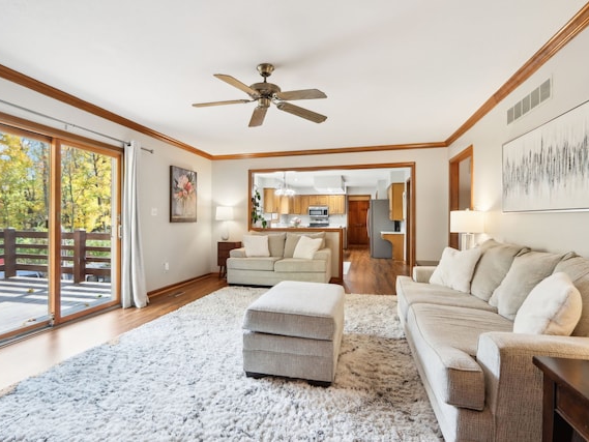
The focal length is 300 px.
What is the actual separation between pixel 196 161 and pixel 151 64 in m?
3.24

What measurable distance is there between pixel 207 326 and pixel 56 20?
280cm

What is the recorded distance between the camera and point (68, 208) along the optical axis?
11.1ft

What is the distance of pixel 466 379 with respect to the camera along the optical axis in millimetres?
1356

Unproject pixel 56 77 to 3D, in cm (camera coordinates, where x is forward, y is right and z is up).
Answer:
(276, -222, 134)

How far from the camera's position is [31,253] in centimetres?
305

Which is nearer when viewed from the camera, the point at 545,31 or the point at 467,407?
the point at 467,407

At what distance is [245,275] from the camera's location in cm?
514

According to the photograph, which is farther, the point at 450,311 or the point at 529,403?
the point at 450,311

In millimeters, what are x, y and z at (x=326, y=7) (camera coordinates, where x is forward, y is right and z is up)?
(1919, 198, 1339)

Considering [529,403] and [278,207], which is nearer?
[529,403]

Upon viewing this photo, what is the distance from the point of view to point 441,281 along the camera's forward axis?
3.14 metres

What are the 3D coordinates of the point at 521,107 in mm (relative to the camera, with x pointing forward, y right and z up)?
(2877, 2083, 1050)

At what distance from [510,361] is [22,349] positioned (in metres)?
3.56

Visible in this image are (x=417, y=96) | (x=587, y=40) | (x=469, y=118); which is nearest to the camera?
(x=587, y=40)

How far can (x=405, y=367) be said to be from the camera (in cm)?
233

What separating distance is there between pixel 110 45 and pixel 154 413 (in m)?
2.58

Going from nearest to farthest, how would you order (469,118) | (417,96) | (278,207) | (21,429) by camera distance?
(21,429) → (417,96) → (469,118) → (278,207)

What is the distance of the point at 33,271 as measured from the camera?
10.2 feet

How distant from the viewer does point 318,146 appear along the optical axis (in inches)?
221

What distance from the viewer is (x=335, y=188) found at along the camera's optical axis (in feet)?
33.6

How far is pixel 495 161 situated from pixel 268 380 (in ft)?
10.8

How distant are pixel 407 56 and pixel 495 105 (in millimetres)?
1555
